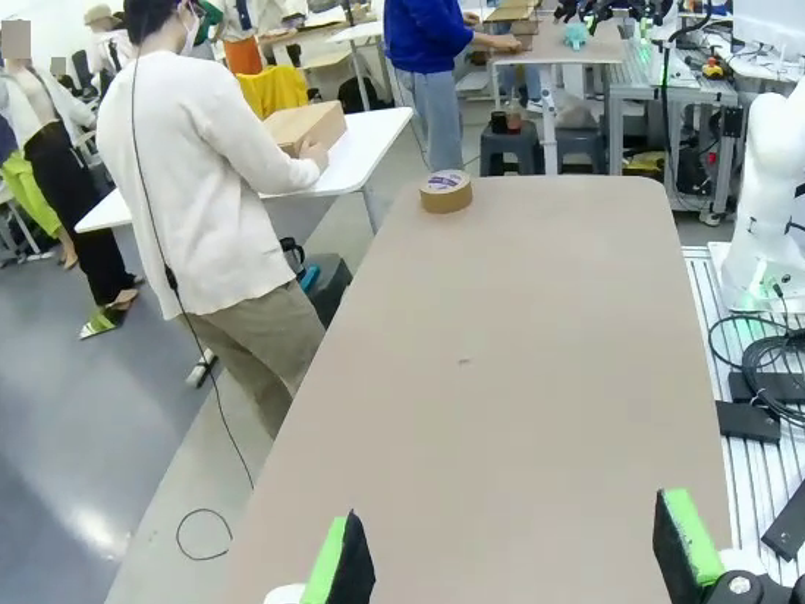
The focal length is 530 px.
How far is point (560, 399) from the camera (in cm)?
70.0
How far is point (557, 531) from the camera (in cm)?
56.9
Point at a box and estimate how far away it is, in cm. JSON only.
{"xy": [321, 120], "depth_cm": 139.3}
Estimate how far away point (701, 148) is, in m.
2.382
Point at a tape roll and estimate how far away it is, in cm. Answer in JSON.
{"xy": [449, 189], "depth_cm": 104.8}
